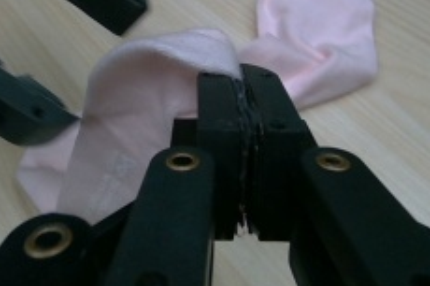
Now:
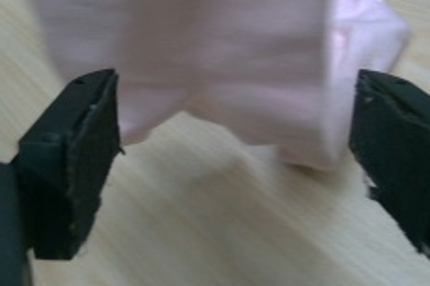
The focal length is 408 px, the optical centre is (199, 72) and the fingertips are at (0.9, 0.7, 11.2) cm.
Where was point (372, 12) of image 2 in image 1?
[358, 46]
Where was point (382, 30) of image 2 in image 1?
[356, 62]
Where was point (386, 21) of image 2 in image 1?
[364, 57]
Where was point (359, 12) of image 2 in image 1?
[347, 42]
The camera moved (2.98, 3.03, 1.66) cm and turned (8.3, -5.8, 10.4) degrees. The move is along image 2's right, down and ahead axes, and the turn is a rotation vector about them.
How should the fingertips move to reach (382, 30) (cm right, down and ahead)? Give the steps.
Match in image 1: (356, 62)
Lens distortion: small
Without the rotation = (356, 62) rotated by (-8.3, 5.8, -10.4) degrees = (407, 88)
Disparity in y = 88 − 30 = 58 px
Pixels from centre = 88 − 72 = 16 px
Depth = (focal length × move down − pixels from centre × move ahead) / disparity = (408 × 3.03 − 16 × 1.66) / 58 = (1236.24 − 26.56) / 58 = 1209.68 / 58 = 20.9 cm
Right of the camera = (x − centre x) × depth / focal length = (382 − 199) × 20.9 / 408 = 9.4 cm
Down from the camera = (y − centre y) × depth / focal length = (30 − 72) × 20.9 / 408 = -2.2 cm
Offset = (right, down, depth) − fingertips = (9.4, -2.2, 20.9) − (0.9, 0.7, 11.2) = (8.5, -2.9, 9.7) cm
Is that point where the fingertips would close? no
